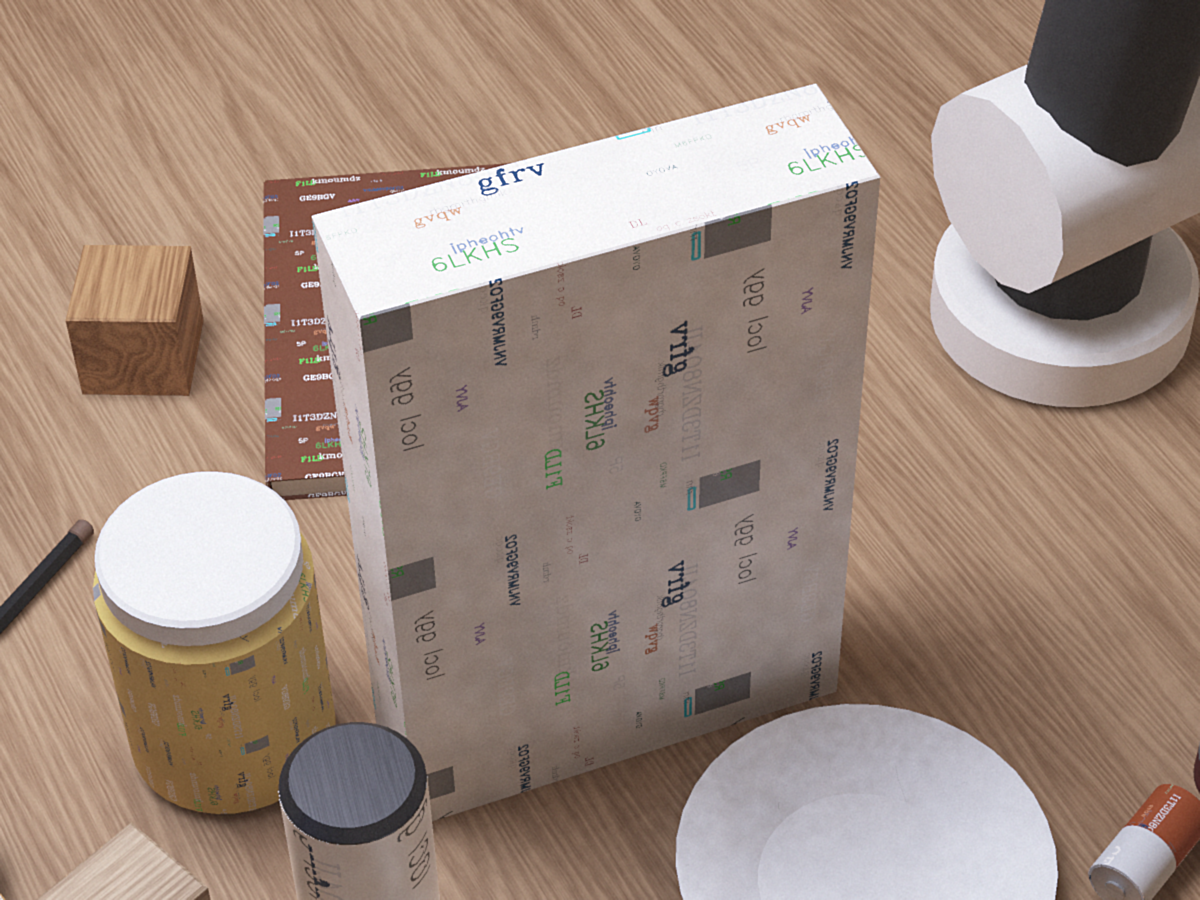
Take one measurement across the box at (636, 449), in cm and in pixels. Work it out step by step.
True size ≈ 19.9 cm
Edge pixels: (351, 524), (861, 390)
Size in pixels = √((861 − 351)² + (524 − 390)²) = 527 px
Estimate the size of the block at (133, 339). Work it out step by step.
True size ≈ 7.0 cm
Edge pixels: (133, 394), (135, 245)
Size in pixels = √((135 − 133)² + (394 − 245)²) = 149 px
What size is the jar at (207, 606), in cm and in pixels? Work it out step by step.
True size ≈ 14.3 cm
Edge pixels: (185, 474), (241, 811)
Size in pixels = √((241 − 185)² + (811 − 474)²) = 342 px
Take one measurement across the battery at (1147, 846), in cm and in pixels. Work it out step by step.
True size ≈ 2.5 cm
Edge pixels: (1124, 827), (1175, 869)
Size in pixels = √((1175 − 1124)² + (869 − 827)²) = 66 px
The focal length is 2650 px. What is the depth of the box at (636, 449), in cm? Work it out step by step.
Depth = focal length × true size ÷ size in pixels = 2650 × 19.9 ÷ 527 = 100.1 cm
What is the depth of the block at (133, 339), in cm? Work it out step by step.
Depth = focal length × true size ÷ size in pixels = 2650 × 7.0 ÷ 149 = 124.5 cm
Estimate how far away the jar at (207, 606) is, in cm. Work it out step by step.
Depth = focal length × true size ÷ size in pixels = 2650 × 14.3 ÷ 342 = 110.8 cm
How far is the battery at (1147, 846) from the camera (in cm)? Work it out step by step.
Depth = focal length × true size ÷ size in pixels = 2650 × 2.5 ÷ 66 = 100.4 cm
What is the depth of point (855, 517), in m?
1.200
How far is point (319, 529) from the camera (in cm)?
120.0
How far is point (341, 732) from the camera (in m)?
0.957
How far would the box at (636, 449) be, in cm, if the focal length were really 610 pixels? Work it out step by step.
Depth = focal length × true size ÷ size in pixels = 610 × 19.9 ÷ 527 = 23.0 cm
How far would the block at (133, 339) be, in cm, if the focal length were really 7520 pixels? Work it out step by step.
Depth = focal length × true size ÷ size in pixels = 7520 × 7.0 ÷ 149 = 353.3 cm
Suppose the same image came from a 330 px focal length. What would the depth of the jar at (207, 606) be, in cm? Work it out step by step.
Depth = focal length × true size ÷ size in pixels = 330 × 14.3 ÷ 342 = 13.8 cm
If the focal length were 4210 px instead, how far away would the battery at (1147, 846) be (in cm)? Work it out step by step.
Depth = focal length × true size ÷ size in pixels = 4210 × 2.5 ÷ 66 = 159.5 cm
